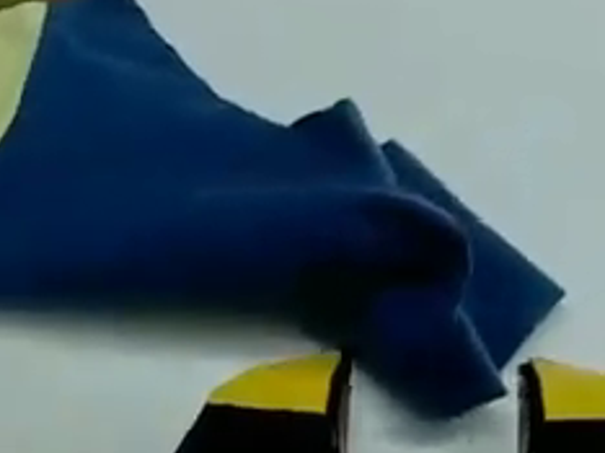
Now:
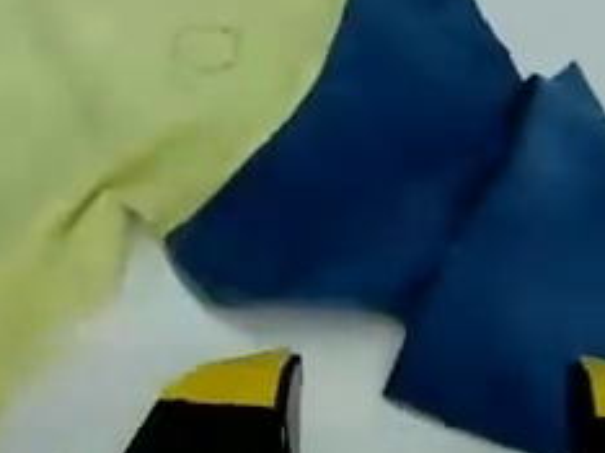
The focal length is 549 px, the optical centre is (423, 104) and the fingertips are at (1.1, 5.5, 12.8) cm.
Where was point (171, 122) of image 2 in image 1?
out of view
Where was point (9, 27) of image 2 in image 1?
out of view
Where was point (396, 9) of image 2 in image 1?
[85, 44]
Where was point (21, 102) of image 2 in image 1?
out of view
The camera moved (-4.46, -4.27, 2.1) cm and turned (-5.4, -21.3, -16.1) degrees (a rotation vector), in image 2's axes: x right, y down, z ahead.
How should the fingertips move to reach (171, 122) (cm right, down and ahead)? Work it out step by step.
In image 1: out of view, so can't triangulate
Depth by eye ≈ 18.2 cm
Right of the camera ≈ -9.0 cm
Down from the camera ≈ 0.7 cm
Offset = (right, down, depth) − fingertips = (-9.0, 0.7, 18.2) − (1.1, 5.5, 12.8) = (-10.1, -4.8, 5.4) cm
Is that point where the fingertips would close? no
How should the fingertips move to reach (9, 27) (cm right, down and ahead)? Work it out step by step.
In image 1: out of view, so can't triangulate
Depth by eye ≈ 21.2 cm
Right of the camera ≈ -20.5 cm
Down from the camera ≈ -3.8 cm
Offset = (right, down, depth) − fingertips = (-20.5, -3.8, 21.2) − (1.1, 5.5, 12.8) = (-21.6, -9.3, 8.4) cm
Is that point where the fingertips would close? no
